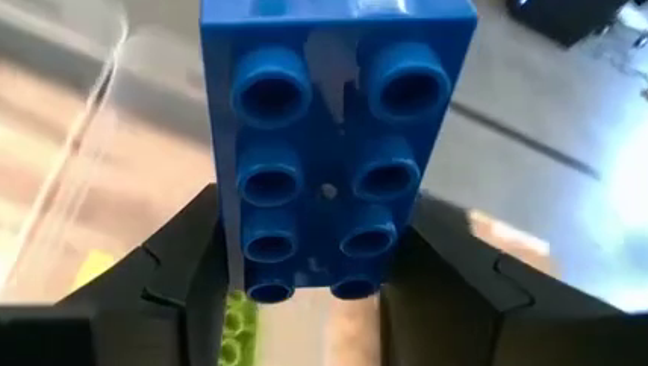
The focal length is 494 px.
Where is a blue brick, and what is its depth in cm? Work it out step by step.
Location: (327, 122)
Opposite edges: (210, 125), (444, 118)
Size in the image = √((444 - 210)² + (125 - 118)²) = 234 px
Real size ≈ 3.3 cm
Depth = focal length · real size / size in the image = 494 · 3.3 / 234 = 7.0 cm
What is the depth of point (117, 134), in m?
0.334
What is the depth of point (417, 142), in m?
0.073
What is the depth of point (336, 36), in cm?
6.1
